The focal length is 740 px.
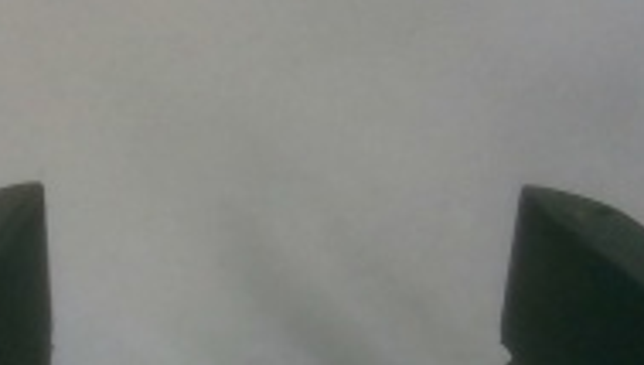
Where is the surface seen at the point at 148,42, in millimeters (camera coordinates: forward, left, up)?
(178, 43, 34)

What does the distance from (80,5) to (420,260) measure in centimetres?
10.3

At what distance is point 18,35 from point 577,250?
14.4 cm

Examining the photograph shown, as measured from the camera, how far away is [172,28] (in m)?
0.18

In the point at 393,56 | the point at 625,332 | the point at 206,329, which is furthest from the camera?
the point at 393,56

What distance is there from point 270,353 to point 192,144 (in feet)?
0.17

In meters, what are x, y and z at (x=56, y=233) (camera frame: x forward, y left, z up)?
(0.164, 0.061, -0.012)

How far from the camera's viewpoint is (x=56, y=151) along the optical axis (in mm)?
169

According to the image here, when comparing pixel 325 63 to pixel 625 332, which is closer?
pixel 625 332

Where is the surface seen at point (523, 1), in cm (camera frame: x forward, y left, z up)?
(18.7, -4.7, 4.3)

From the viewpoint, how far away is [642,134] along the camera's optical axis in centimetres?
18.0

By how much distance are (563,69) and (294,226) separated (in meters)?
0.07

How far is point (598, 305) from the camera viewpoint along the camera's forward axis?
8.5 centimetres

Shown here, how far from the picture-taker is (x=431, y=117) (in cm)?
17.8

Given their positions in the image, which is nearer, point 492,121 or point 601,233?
point 601,233

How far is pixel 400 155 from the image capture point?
175 millimetres

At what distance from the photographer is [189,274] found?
16.4 cm

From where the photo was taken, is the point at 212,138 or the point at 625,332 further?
the point at 212,138

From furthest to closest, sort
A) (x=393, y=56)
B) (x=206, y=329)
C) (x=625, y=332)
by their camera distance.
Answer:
1. (x=393, y=56)
2. (x=206, y=329)
3. (x=625, y=332)

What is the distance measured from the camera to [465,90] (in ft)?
0.59

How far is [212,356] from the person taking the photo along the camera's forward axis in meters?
0.16

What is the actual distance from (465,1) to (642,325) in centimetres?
12.2

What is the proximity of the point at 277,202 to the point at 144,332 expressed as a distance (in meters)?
0.04
